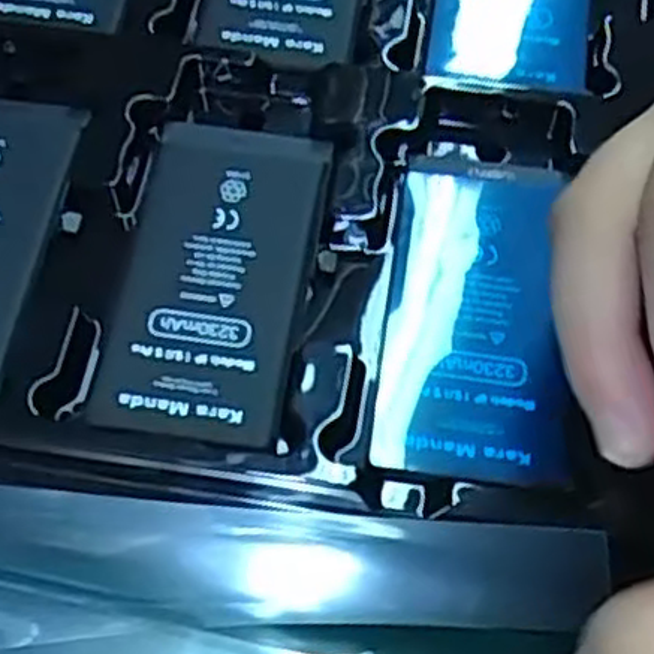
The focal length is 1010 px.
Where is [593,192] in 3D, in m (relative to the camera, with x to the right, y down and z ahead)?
(0.049, -0.024, 0.185)

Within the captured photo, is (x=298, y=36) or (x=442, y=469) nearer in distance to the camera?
(x=442, y=469)

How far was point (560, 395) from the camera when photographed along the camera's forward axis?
22.5 centimetres

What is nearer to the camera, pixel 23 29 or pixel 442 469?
pixel 442 469

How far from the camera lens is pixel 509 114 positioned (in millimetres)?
260

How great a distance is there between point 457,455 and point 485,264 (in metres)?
0.05

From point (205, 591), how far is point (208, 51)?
141mm

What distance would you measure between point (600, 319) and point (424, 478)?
5.7 cm

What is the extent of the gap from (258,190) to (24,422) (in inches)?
3.15

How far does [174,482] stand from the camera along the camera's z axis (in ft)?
0.71

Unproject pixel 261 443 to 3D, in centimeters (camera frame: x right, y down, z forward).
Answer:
(-1.4, 2.5, 21.8)

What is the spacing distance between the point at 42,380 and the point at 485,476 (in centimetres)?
9.8

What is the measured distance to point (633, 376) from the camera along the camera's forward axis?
177mm

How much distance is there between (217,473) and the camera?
0.22 meters

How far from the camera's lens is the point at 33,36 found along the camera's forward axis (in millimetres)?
271

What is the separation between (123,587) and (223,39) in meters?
0.15

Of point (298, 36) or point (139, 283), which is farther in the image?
point (298, 36)

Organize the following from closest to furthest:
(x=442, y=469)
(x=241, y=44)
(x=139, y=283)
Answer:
(x=442, y=469) → (x=139, y=283) → (x=241, y=44)

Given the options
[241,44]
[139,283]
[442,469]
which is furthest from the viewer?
[241,44]

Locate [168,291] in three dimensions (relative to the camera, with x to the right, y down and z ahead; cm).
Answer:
(-3.7, -0.8, 23.7)

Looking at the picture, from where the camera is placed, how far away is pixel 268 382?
225 mm

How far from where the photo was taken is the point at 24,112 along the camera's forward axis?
26.2cm

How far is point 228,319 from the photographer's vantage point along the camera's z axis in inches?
9.17
